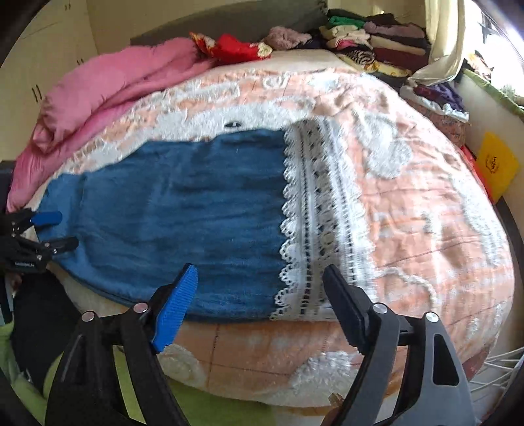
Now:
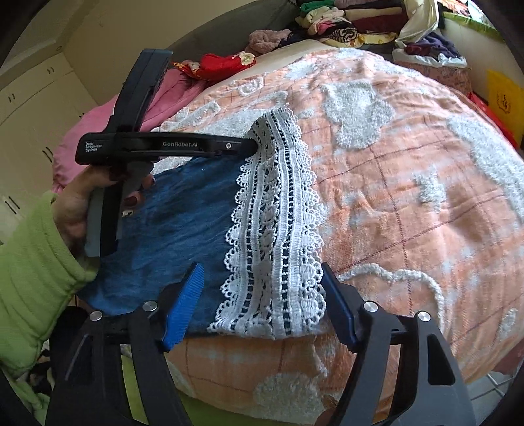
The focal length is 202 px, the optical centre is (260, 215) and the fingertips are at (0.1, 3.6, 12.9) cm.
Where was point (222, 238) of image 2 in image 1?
[276, 228]
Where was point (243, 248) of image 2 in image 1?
[300, 241]
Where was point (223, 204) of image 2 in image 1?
[264, 194]
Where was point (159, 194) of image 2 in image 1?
[178, 163]
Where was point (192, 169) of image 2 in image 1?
[223, 146]
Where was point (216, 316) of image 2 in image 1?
[276, 301]
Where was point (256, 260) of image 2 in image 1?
[315, 254]
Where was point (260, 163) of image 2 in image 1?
[305, 162]
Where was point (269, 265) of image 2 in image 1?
[335, 260]
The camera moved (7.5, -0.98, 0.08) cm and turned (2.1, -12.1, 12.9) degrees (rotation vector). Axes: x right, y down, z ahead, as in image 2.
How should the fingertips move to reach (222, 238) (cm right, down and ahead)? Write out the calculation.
In image 1: (276, 228)
Lens distortion: small
Corrected for the turn = (276, 228) rotated by (-2.1, 12.1, -12.9) degrees = (324, 227)
Shift in x = 324 − 222 = 102 px
Pixels from centre = 324 − 260 = 64 px
Depth = (focal length × move right − pixels from centre × move ahead) / shift = (202 × 7.5 − 64 × 0.08) / 102 = (1515 − 5.12) / 102 = 1509.88 / 102 = 14.8 cm
Right of the camera = (x − centre x) × depth / focal length = (222 − 260) × 14.8 / 202 = -2.8 cm
Down from the camera = (y − centre y) × depth / focal length = (238 − 215) × 14.8 / 202 = 1.7 cm
From the fingertips = (right, down, depth) − fingertips = (-2.8, 1.7, 14.8) − (0.1, 3.6, 12.9) = (-2.9, -1.9, 1.9) cm
Between the fingers? no
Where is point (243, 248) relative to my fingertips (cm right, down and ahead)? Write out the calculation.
In image 1: (300, 241)
Lens distortion: small
Corrected for the turn = (300, 241) rotated by (-2.1, 12.1, -12.9) degrees = (353, 235)
Shift in x = 353 − 243 = 110 px
Pixels from centre = 353 − 260 = 93 px
Depth = (focal length × move right − pixels from centre × move ahead) / shift = (202 × 7.5 − 93 × 0.08) / 110 = (1515 − 7.44) / 110 = 1507.56 / 110 = 13.7 cm
Right of the camera = (x − centre x) × depth / focal length = (243 − 260) × 13.7 / 202 = -1.2 cm
Down from the camera = (y − centre y) × depth / focal length = (248 − 215) × 13.7 / 202 = 2.2 cm
From the fingertips = (right, down, depth) − fingertips = (-1.2, 2.2, 13.7) − (0.1, 3.6, 12.9) = (-1.3, -1.4, 0.8) cm
Between the fingers? maybe
